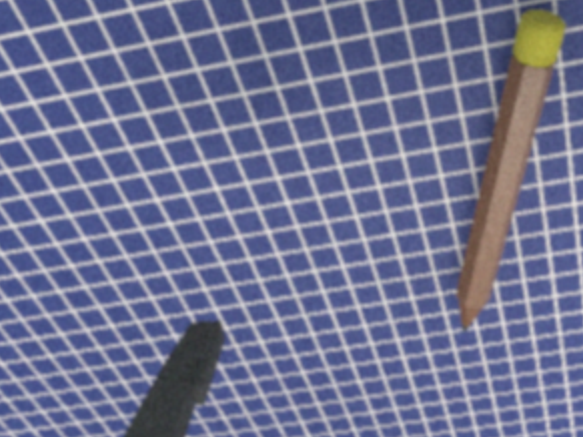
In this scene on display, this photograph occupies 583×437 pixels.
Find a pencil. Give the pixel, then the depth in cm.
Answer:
(507,157), 16.5 cm

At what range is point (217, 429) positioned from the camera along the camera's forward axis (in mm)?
260

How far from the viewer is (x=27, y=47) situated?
0.176 metres

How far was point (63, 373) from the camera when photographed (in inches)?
9.79

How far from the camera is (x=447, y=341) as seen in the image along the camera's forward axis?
22.0 centimetres
